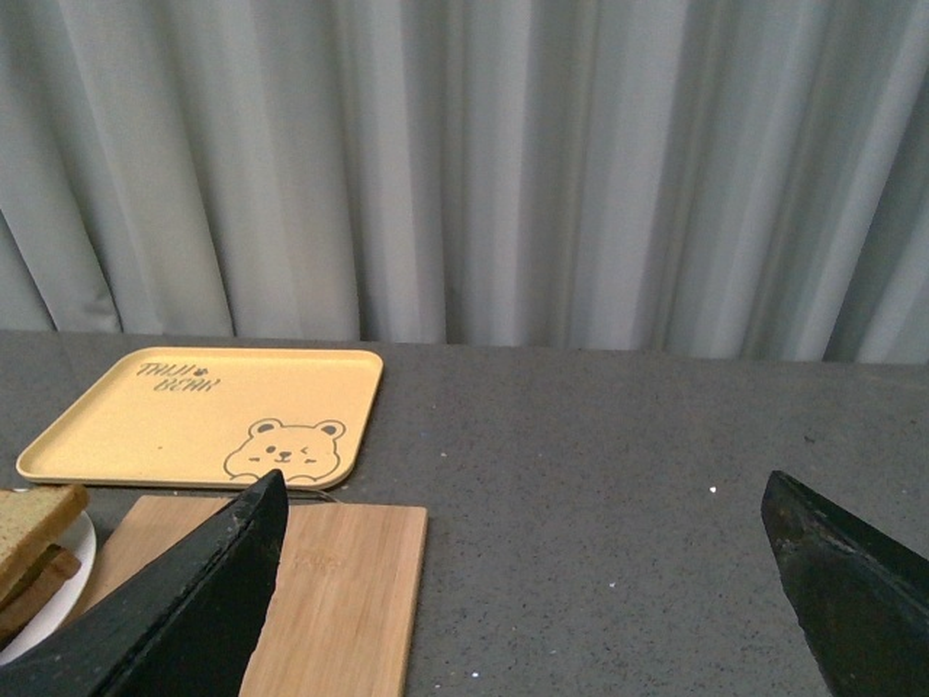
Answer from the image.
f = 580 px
does the plate @ (x=79, y=537) fall within 300 mm of gripper tips
Answer yes or no.
no
